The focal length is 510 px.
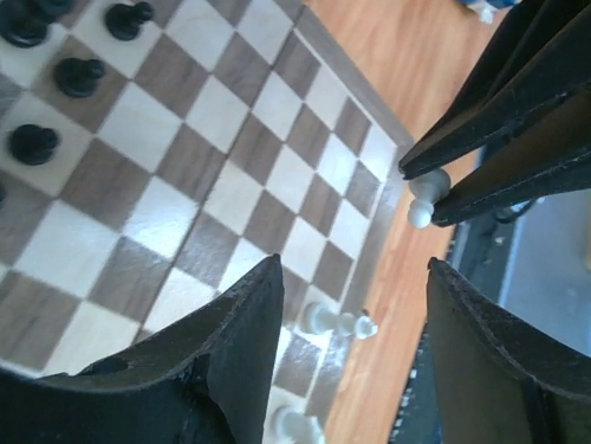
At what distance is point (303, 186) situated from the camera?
0.307 metres

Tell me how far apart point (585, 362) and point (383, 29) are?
37.8 cm

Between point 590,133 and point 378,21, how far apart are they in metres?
0.293

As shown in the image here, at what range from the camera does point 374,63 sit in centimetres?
39.7

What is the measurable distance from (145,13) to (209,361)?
180mm

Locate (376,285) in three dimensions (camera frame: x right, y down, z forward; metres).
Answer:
(0.064, 0.050, 0.396)

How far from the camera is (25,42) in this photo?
0.203m

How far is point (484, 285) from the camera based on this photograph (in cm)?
51.5

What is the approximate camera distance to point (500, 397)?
7.0 centimetres

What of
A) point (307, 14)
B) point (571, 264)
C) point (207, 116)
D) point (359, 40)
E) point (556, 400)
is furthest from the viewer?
point (571, 264)

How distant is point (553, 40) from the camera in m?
0.130

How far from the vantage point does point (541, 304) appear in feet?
2.045

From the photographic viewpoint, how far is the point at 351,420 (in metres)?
0.374

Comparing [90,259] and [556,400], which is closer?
[556,400]

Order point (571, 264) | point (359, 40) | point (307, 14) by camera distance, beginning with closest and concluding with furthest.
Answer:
1. point (307, 14)
2. point (359, 40)
3. point (571, 264)

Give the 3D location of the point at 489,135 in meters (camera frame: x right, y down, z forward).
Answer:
(0.061, -0.027, 0.154)

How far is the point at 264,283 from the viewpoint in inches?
4.71

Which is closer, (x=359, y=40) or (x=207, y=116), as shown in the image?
(x=207, y=116)

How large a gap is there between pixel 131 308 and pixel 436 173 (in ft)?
0.478

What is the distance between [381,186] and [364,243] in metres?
0.044

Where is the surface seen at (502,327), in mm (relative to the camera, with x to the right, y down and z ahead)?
(38, 19, 90)

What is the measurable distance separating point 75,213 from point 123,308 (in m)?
0.046

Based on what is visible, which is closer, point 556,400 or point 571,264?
point 556,400
